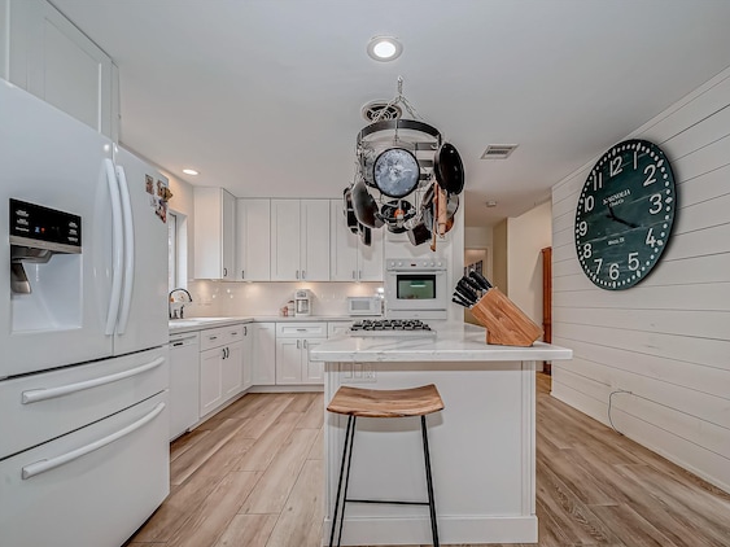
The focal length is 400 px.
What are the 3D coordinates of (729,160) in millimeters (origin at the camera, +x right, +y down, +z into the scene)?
(2039, -636, 2286)

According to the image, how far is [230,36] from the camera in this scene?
6.16 feet

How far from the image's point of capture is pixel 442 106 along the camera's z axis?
102 inches

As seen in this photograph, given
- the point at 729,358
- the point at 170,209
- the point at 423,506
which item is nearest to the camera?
the point at 423,506

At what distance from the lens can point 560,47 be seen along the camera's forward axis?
1.99 meters

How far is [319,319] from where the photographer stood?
464 centimetres

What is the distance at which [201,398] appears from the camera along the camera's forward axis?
3.41m

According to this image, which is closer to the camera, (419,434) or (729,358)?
(419,434)

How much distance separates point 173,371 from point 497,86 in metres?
2.91

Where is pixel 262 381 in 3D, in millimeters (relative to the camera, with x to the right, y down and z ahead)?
(-1190, 1253, 4613)

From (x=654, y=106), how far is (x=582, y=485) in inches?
96.1

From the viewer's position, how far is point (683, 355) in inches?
103

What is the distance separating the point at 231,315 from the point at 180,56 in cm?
360

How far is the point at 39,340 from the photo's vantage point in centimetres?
132

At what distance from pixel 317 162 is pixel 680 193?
2725 millimetres

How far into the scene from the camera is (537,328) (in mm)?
1662

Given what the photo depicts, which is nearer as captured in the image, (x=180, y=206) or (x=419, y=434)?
(x=419, y=434)

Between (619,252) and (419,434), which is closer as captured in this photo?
(419,434)

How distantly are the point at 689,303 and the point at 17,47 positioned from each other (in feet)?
12.1

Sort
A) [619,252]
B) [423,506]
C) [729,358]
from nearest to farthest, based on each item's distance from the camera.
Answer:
[423,506], [729,358], [619,252]

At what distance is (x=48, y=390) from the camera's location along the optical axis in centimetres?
133

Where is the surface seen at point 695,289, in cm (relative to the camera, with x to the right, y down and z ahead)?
(204, 10, 251)

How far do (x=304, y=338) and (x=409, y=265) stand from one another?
1.51 m
